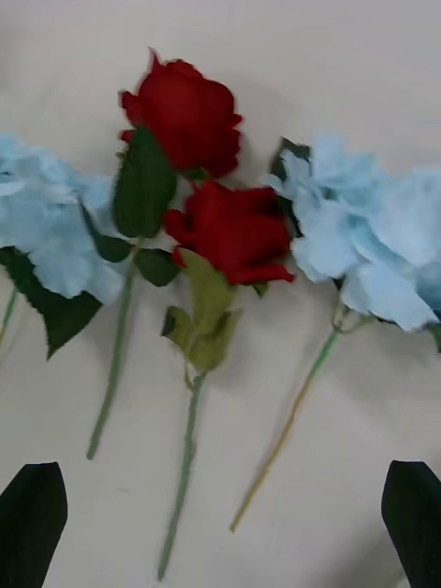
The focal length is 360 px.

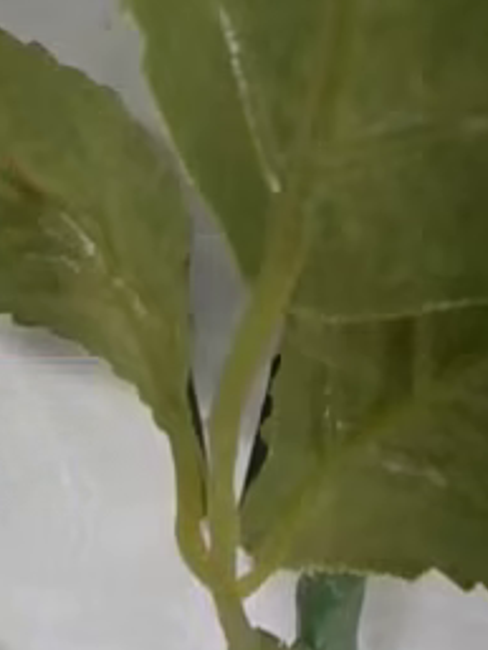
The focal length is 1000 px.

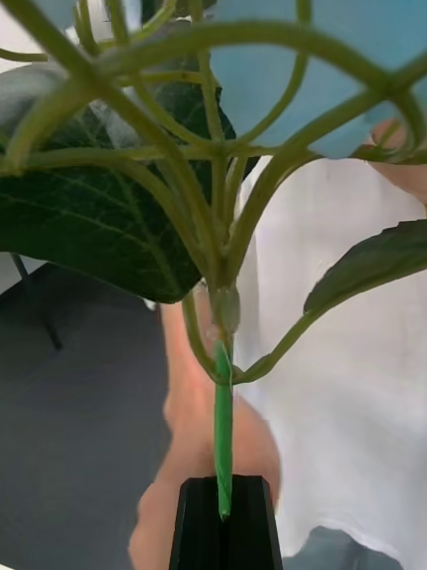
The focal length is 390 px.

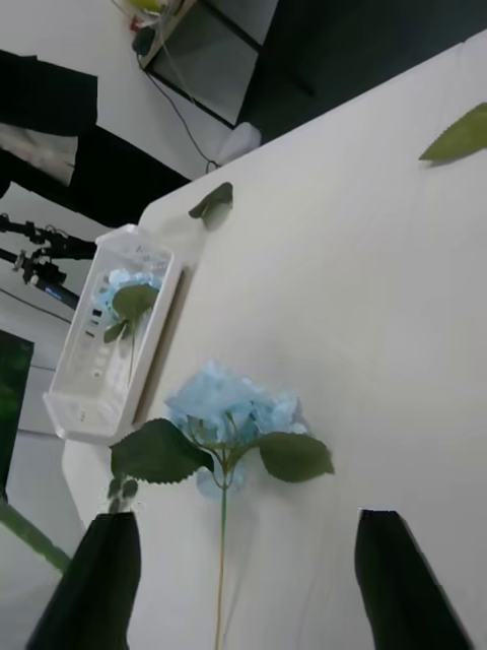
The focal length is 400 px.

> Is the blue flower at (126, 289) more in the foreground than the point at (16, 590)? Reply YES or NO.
YES
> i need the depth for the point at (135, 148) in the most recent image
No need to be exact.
168 centimeters or so.
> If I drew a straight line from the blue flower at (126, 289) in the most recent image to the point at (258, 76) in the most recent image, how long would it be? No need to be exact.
roughly 242 centimeters
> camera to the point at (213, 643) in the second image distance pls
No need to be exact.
11 centimeters.
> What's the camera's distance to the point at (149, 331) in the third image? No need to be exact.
Looks like 201 centimeters.
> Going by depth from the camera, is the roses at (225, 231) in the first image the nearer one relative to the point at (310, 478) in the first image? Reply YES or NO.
YES
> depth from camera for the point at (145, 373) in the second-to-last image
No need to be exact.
The depth is 175 centimeters.
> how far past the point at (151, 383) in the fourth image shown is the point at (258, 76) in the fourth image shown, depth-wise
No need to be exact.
My estimate is 185 centimeters.
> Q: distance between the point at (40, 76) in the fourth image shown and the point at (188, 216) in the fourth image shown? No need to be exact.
It's about 92 centimeters.
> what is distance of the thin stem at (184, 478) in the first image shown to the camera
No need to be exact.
28 centimeters, roughly.
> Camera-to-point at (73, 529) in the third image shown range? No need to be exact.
122 centimeters, roughly.
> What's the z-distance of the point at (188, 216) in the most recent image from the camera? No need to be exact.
Estimated at 78 centimeters.
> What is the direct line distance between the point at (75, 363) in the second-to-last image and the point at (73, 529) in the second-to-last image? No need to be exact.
About 80 centimeters, straight-line.
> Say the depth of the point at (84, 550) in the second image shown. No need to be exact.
I'd estimate 11 centimeters.
